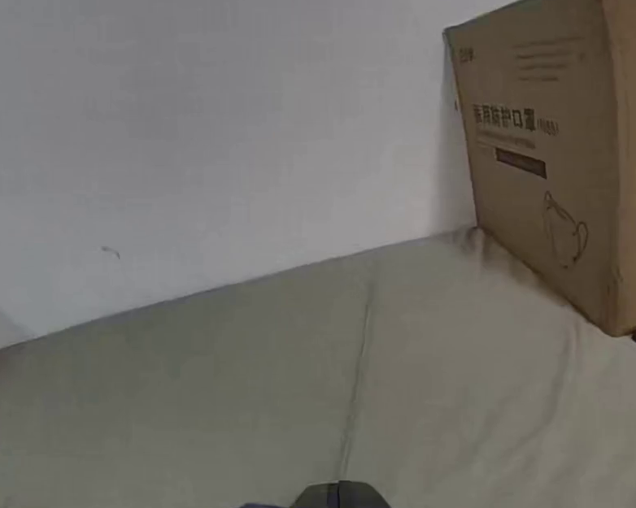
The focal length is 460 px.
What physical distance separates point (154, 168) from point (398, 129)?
1.955 feet

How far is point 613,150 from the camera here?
51.1 cm

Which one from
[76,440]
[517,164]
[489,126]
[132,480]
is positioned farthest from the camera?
[489,126]

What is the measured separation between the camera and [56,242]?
1.105 meters

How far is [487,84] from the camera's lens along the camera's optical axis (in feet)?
2.844

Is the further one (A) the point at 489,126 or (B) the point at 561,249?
(A) the point at 489,126

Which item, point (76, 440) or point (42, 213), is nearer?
point (76, 440)

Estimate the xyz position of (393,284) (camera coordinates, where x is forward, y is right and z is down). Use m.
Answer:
(0.922, 0.152, 0.060)

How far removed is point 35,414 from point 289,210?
73.1 cm

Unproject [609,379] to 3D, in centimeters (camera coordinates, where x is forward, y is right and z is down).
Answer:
(49.7, 37.2, 15.4)

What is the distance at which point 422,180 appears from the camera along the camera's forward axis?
1122 millimetres

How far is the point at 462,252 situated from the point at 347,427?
580 millimetres

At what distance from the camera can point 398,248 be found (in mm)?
1117

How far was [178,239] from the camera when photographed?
1128 millimetres

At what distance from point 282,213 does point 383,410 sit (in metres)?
0.661

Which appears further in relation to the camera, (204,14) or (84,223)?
(84,223)

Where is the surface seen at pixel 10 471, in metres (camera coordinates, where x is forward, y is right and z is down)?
(0.592, -0.511, 0.341)

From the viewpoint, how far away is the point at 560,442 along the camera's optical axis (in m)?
0.432

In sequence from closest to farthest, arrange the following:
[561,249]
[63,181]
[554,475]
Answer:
1. [554,475]
2. [561,249]
3. [63,181]

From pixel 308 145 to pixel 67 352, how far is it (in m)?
0.765

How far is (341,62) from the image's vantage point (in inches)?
40.29

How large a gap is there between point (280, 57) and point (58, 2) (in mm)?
575

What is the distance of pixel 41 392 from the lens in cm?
83.0
